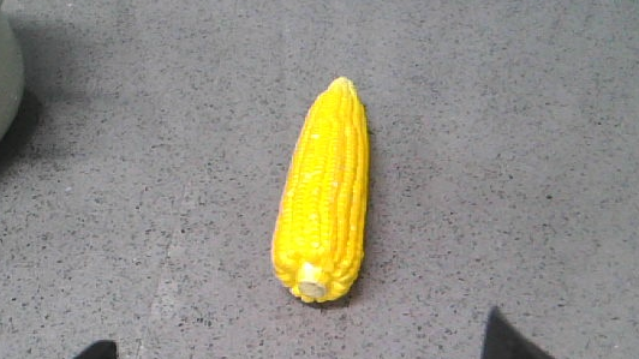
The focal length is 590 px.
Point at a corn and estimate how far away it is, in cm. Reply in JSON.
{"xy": [317, 253], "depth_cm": 30.5}
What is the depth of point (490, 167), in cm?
40.2
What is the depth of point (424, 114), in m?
0.44
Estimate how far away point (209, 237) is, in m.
0.37
